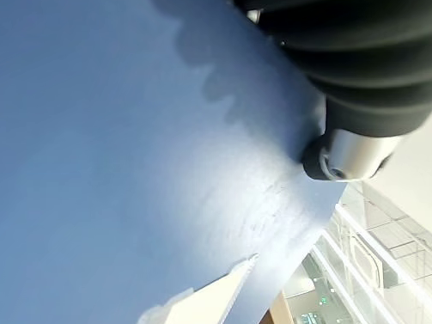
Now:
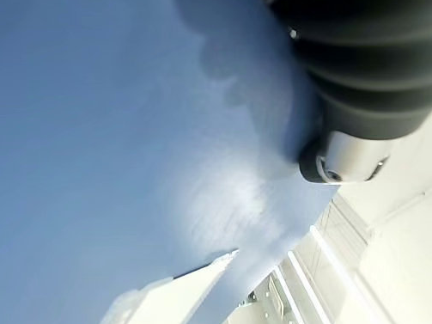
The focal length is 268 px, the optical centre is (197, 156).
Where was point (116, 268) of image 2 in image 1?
out of view
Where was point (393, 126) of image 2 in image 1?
on the gripper
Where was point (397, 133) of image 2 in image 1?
on the gripper
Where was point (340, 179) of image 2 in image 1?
on the gripper
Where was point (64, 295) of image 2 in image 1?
out of view
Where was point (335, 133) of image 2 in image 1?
on the gripper
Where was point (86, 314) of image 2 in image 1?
out of view
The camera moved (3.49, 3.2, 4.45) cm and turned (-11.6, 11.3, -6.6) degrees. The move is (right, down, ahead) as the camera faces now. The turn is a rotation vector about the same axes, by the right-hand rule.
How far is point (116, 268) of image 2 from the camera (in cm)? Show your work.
Same point in image 1: out of view, so can't triangulate
Depth by eye ≈ 8.0 cm
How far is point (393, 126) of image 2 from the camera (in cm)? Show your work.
Same point in image 1: it moves with the camera, so can't triangulate
Depth by eye ≈ 6.7 cm
